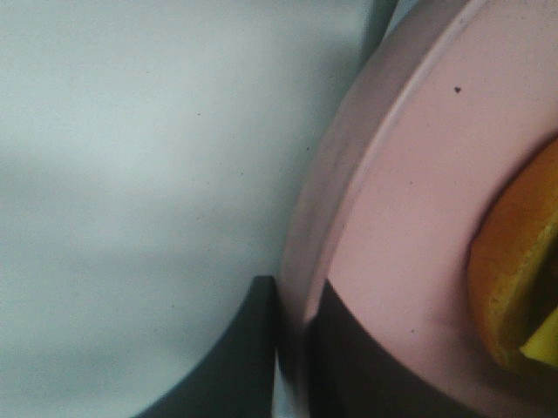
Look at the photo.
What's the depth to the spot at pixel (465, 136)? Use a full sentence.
Along the camera's viewing axis, the spot at pixel (465, 136) is 127mm out.
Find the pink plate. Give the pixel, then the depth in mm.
(411, 219), 132mm
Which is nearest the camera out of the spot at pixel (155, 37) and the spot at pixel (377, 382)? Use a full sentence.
Looking at the spot at pixel (155, 37) and the spot at pixel (377, 382), the camera sits closer to the spot at pixel (377, 382).
